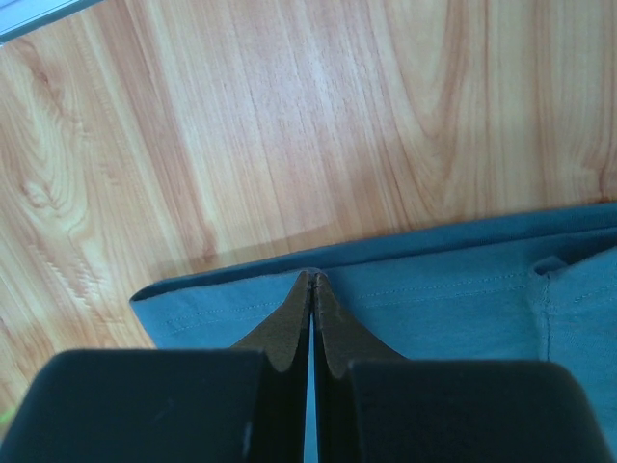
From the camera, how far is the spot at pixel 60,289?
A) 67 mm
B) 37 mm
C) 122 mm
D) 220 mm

D) 220 mm

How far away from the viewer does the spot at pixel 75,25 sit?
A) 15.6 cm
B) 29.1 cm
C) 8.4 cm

A) 15.6 cm

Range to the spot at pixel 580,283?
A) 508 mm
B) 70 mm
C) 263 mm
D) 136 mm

D) 136 mm

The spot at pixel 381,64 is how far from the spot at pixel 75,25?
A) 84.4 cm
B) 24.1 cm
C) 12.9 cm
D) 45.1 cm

C) 12.9 cm

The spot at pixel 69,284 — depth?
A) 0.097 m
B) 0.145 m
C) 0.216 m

C) 0.216 m

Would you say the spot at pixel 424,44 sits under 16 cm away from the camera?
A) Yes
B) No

A) Yes

